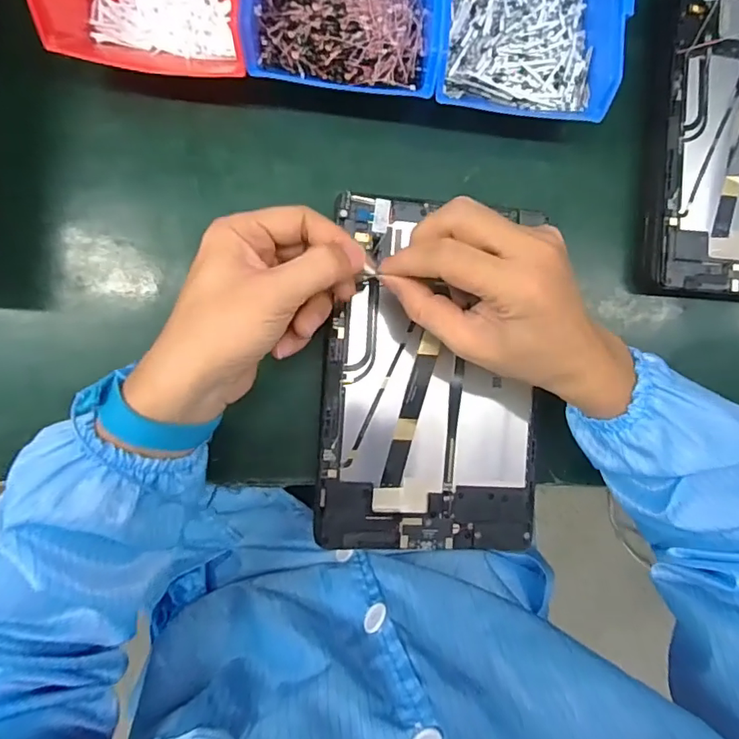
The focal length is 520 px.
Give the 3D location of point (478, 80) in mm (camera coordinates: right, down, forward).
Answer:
(81, -211, 364)

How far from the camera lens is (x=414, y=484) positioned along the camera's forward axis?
1.199 feet

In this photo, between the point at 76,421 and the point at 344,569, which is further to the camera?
the point at 344,569

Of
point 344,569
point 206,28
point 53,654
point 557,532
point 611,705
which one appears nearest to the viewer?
point 611,705

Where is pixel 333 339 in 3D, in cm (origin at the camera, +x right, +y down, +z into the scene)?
(-2.2, -2.1, 35.8)

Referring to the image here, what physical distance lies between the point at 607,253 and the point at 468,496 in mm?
215

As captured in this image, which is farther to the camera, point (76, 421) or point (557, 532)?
point (557, 532)

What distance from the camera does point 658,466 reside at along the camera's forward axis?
0.961ft

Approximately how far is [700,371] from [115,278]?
445 mm

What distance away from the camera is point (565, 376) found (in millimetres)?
286

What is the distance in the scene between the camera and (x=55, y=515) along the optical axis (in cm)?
27.6

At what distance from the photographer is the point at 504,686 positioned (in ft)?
1.01

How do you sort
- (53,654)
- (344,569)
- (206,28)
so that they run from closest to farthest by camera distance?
(53,654) < (206,28) < (344,569)

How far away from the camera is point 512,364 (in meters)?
0.28

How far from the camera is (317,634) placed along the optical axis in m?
0.35

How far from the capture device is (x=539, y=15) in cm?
35.4

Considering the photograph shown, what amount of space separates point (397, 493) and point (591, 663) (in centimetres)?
15.5

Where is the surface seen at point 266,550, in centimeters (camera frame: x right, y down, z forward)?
(-9.0, 16.3, 49.3)

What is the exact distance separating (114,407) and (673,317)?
1.284 ft

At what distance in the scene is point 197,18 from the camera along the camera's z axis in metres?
0.36

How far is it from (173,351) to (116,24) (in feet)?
0.82

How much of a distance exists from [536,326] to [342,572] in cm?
26.6

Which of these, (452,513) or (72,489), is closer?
(72,489)
